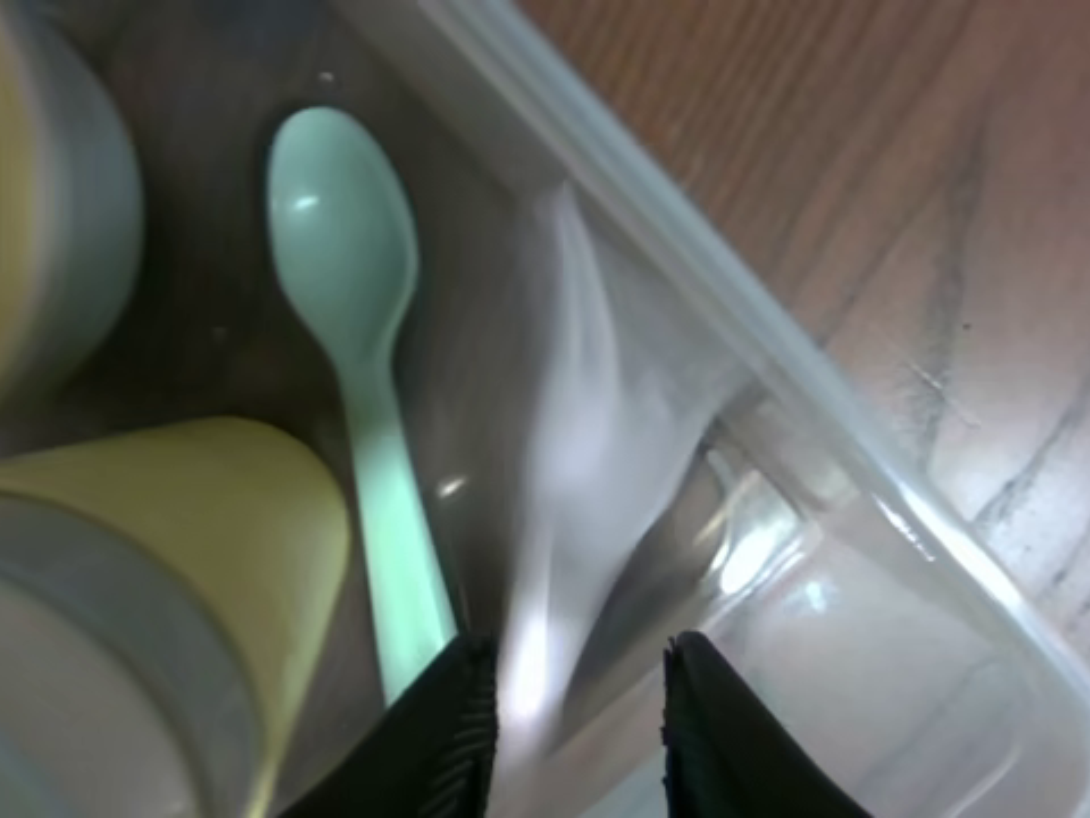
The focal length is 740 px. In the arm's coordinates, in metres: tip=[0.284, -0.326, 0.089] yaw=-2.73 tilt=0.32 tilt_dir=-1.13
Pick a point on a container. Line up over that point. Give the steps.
Container: pixel (814, 557)
Going straight down, the gripper lands at: (567, 495)
Error right in the picture ≈ 0.064 m
Error up in the picture ≈ -0.017 m
Picture right, in the arm's axes = (cos(yaw), sin(yaw)) = (cos(-2.73), sin(-2.73)) = (-0.916, -0.400)
Picture up, in the arm's axes = (-sin(yaw), cos(yaw)) = (0.400, -0.916)
Move = error right * picture right + error up * picture up = 0.064 * (-0.916, -0.400) + (-0.017) * (0.400, -0.916) = (-0.065, -0.010) m
Goal = tip + move = (0.284, -0.326) + (-0.065, -0.010) = (0.219, -0.336) m
Distance to move = sqrt((-0.065)^2 + (-0.010)^2) = 0.066 m
Lined up already (within 0.02 m)? 0.066 >= 0.02, so no
